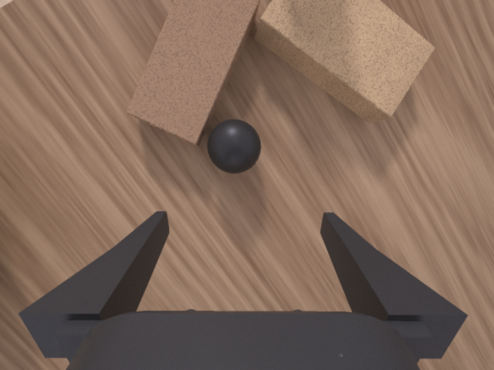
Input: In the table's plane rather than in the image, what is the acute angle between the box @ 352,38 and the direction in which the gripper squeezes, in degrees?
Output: 32
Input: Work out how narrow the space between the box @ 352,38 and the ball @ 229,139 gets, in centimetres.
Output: 6.8
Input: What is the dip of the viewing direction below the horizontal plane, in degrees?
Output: 81
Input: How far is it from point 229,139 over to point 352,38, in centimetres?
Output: 12.6
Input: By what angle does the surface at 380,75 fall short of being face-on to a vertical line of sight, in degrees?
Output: 0
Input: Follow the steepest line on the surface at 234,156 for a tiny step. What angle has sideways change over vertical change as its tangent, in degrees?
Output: 66
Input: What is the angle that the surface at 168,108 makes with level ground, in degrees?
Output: 0
